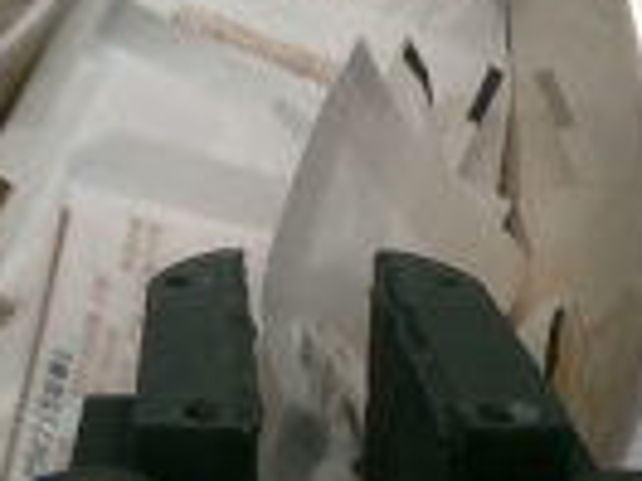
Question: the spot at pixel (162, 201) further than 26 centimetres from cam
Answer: Nope

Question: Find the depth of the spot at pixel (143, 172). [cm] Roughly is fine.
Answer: About 15 centimetres

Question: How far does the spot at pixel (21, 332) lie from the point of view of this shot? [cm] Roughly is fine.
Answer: About 13 centimetres

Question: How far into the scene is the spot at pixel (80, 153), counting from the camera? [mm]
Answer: About 149 millimetres

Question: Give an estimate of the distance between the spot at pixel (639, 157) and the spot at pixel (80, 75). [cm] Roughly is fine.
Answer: About 9 centimetres

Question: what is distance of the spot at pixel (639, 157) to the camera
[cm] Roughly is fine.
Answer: About 9 centimetres

